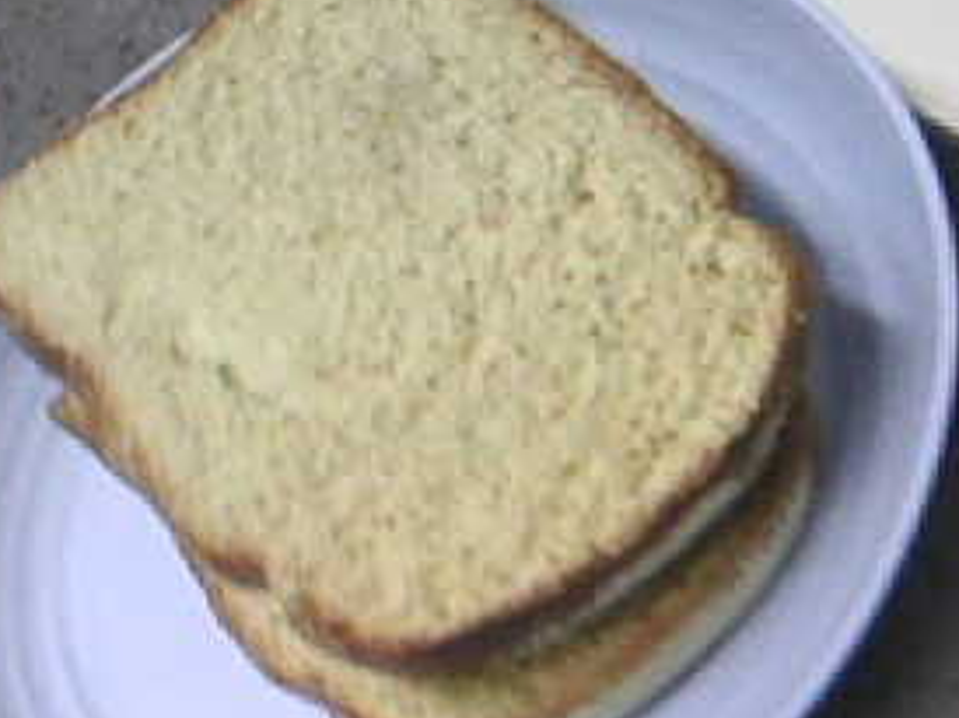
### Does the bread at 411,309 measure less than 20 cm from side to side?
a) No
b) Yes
b

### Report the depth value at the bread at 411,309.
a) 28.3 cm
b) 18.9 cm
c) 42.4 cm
a

